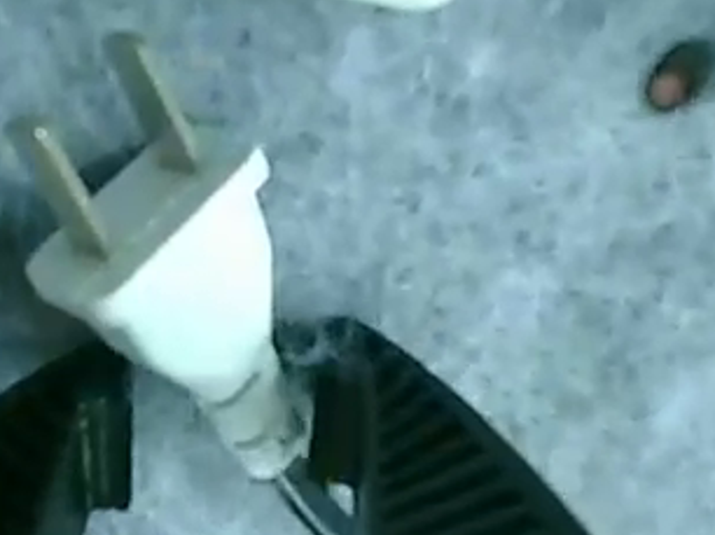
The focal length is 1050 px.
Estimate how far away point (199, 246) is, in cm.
9.6
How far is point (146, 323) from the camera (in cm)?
9.6
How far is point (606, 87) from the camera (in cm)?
10.3
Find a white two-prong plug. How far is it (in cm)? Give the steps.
Position in the image: (160, 262)
Opposite edges: (108, 342), (268, 168)
Span in the image = sqrt((268 - 108)^2 + (342 - 168)^2) = 236 px
Real span: about 2.2 cm
Depth = focal length * real span / span in the image = 1050 * 2.2 / 236 = 9.8 cm
